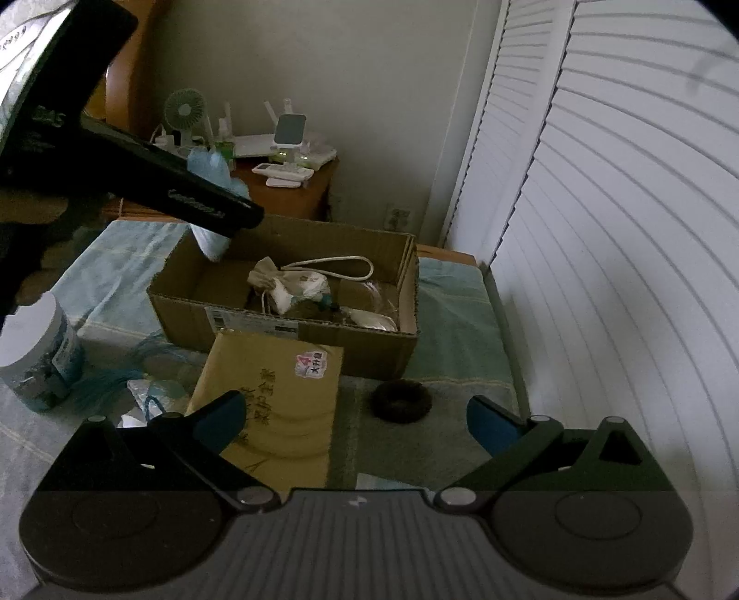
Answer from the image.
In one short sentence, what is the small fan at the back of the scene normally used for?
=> It is normally used to blow air to keep someone cool.
between the spot at column 402, row 287 and the spot at column 183, row 395 which is further from camera
=> The spot at column 402, row 287
Say which is more distant from the camera: the spot at column 286, row 286 or the box at column 323, row 333.
=> The spot at column 286, row 286
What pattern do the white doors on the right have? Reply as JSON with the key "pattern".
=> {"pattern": "horizontal slats"}
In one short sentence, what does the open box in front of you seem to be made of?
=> It seems to be made of brown corrugated cardboard.
How far off is the yellow envelope at column 272, row 406 from whoever took this picture (cm)?
=> 20.0 cm
